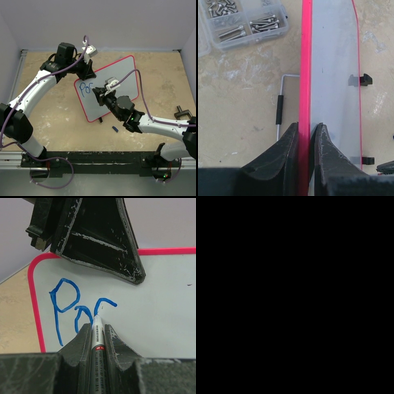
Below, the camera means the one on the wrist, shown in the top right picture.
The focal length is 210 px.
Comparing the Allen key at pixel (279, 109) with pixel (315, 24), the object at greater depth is the Allen key at pixel (279, 109).
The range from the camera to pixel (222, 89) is 15 inches.
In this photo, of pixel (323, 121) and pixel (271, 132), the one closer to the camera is pixel (323, 121).
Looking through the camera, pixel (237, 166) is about 14 inches away.
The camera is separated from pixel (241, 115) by 15 inches.
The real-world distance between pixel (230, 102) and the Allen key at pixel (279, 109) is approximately 3 inches.
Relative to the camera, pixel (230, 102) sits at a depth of 15 inches.
